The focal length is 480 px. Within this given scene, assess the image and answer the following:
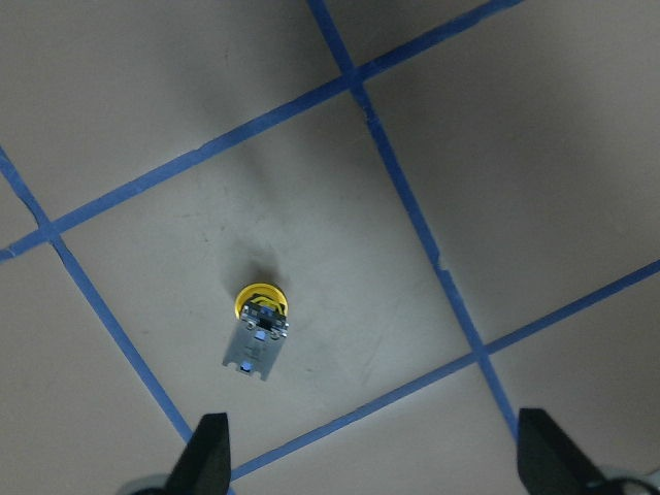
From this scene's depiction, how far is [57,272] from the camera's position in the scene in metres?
0.345

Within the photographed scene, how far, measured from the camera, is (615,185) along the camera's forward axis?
0.367 meters

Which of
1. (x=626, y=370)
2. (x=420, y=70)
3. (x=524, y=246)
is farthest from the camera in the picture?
(x=626, y=370)

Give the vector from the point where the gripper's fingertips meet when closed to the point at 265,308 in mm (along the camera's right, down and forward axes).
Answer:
(-59, -16, 171)

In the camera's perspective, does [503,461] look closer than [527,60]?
No

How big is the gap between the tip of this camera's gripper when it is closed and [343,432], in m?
0.255

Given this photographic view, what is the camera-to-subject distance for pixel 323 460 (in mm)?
401

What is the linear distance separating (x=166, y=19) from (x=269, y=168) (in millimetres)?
117

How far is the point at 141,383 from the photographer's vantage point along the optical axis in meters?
0.371

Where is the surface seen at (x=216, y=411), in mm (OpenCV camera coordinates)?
(-95, 133, 390)

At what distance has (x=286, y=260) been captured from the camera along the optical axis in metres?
0.358

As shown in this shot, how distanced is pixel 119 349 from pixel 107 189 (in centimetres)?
12.1

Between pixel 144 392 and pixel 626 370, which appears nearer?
pixel 144 392

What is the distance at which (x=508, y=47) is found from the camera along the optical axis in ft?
1.103

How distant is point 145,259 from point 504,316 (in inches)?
11.05

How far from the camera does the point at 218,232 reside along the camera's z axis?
1.143 feet

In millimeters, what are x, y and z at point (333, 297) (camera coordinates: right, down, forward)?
(1, 37, 368)

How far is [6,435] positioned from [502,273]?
0.408m

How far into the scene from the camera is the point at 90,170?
33.0 cm

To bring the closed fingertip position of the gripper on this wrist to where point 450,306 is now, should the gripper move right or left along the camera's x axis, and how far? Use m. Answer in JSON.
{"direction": "right", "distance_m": 0.080}

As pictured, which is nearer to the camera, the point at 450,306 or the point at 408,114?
the point at 408,114

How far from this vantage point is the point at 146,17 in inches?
12.26

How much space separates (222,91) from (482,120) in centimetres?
18.5

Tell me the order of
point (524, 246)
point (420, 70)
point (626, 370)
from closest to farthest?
point (420, 70), point (524, 246), point (626, 370)

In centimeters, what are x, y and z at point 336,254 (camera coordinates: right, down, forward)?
(0.3, 0.4, 36.0)

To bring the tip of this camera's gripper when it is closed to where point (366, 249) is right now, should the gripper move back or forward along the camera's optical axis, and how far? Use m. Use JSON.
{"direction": "forward", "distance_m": 0.201}

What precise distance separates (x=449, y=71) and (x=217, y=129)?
0.167 meters
